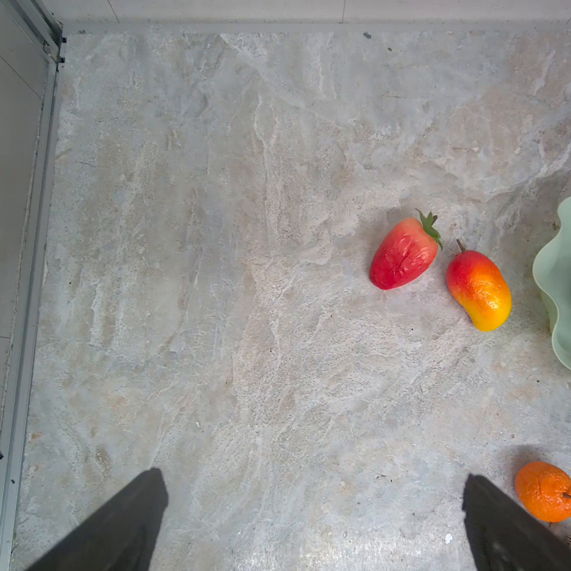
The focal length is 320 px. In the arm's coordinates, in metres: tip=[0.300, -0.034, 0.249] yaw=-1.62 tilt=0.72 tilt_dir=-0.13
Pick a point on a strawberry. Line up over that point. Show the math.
Strawberry: at (406, 252)
Spot straight below the gripper: (305, 403)
Error right in the picture ≈ 0.102 m
Error up in the picture ≈ 0.138 m
Picture right, in the arm's axes = (cos(yaw), sin(yaw)) = (cos(-1.62), sin(-1.62)) = (-0.049, -0.999)
Picture up, in the arm's axes = (-sin(yaw), cos(yaw)) = (0.999, -0.049)
Move = error right × picture right + error up × picture up = 0.102 × (-0.049, -0.999) + 0.138 × (0.999, -0.049) = (0.133, -0.109) m
New position = tip + move = (0.300, -0.034) + (0.133, -0.109) = (0.433, -0.143) m
Length of the move = √(0.133² + (-0.109)²) = 0.172 m
Lined up before the move (within 0.02 m)? 0.172 ≥ 0.02, so no
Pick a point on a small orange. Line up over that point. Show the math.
Small orange: at (543, 482)
Spot straight below the gripper: (305, 403)
Error right in the picture ≈ 0.227 m
Error up in the picture ≈ -0.069 m
Picture right, in the arm's axes = (cos(yaw), sin(yaw)) = (cos(-1.62), sin(-1.62)) = (-0.049, -0.999)
Picture up, in the arm's axes = (-sin(yaw), cos(yaw)) = (0.999, -0.049)
Move = error right × picture right + error up × picture up = 0.227 × (-0.049, -0.999) + (-0.069) × (0.999, -0.049) = (-0.080, -0.223) m
New position = tip + move = (0.300, -0.034) + (-0.080, -0.223) = (0.220, -0.257) m
Length of the move = √((-0.080)² + (-0.223)²) = 0.237 m
Lined up before the move (within 0.02 m)? 0.237 ≥ 0.02, so no
